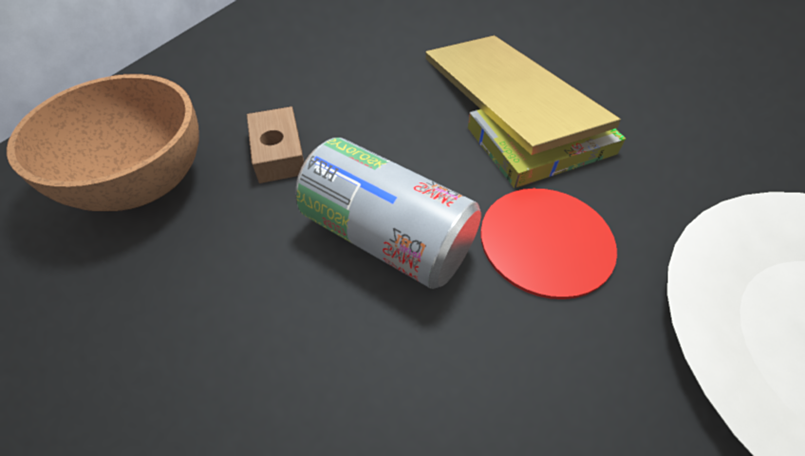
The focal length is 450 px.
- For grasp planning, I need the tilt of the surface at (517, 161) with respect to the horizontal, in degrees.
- ~0 degrees
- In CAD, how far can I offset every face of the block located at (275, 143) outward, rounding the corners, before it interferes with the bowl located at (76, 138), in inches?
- ~1.6 in
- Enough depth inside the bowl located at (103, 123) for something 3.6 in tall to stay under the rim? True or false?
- false
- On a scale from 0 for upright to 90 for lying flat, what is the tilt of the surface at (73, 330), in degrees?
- ~90 degrees
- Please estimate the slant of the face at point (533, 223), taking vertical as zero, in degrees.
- ~90 degrees
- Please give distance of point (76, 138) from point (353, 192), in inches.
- ~10.1 in
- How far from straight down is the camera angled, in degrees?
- ~37 degrees
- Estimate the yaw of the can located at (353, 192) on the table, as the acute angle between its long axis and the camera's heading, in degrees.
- ~57 degrees
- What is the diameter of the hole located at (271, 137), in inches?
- ~0.8 in
